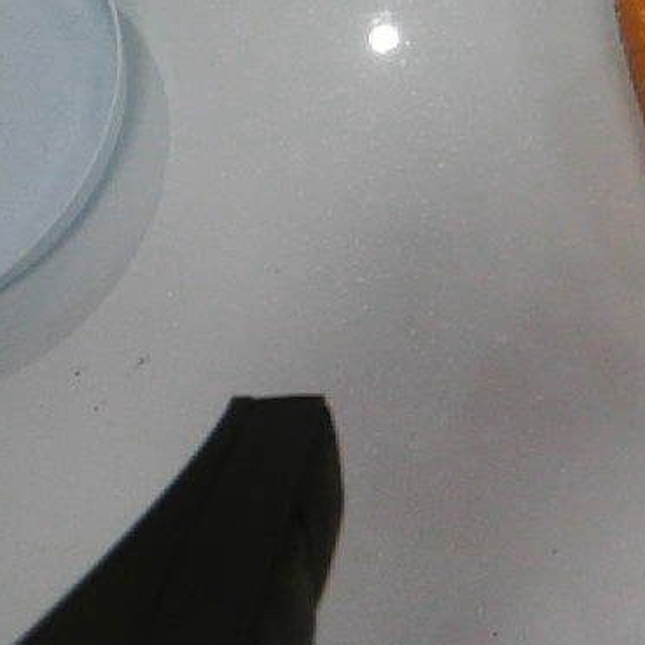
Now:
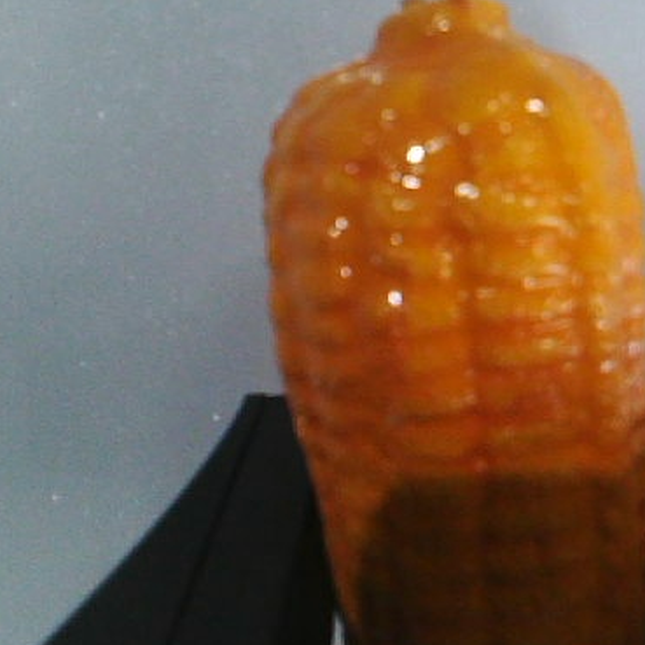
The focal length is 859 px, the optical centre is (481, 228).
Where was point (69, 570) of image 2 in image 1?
[506, 165]
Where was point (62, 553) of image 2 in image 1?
[504, 158]
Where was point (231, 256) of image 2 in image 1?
[582, 44]
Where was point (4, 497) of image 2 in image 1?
[483, 135]
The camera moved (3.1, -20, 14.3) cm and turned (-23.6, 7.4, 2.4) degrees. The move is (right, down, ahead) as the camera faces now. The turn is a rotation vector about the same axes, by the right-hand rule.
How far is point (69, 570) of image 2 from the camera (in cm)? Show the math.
Match in image 1: (506, 165)
Lens distortion: small
With the camera's turn undone = (506, 165) rotated by (23.6, -7.4, -2.4) degrees = (378, -225)
Parallax in y = -225 - 570 = -795 px
Pixels from centre = -225 - 228 = -453 px
Depth = (focal length * move down - pixels from centre * move ahead) / parallax = (859 * (-20) - (-453) * 14.3) / (-795) = (-17180 - (-6477.9)) / (-795) = -10702.1 / (-795) = 13.5 cm
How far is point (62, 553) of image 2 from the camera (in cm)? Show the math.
Match in image 1: (504, 158)
Lens distortion: small
With the camera's turn undone = (504, 158) rotated by (23.6, -7.4, -2.4) degrees = (375, -234)
Parallax in y = -234 - 553 = -787 px
Pixels from centre = -234 - 228 = -462 px
Depth = (focal length * move down - pixels from centre * move ahead) / parallax = (859 * (-20) - (-462) * 14.3) / (-787) = (-17180 - (-6606.6)) / (-787) = -10573.4 / (-787) = 13.4 cm
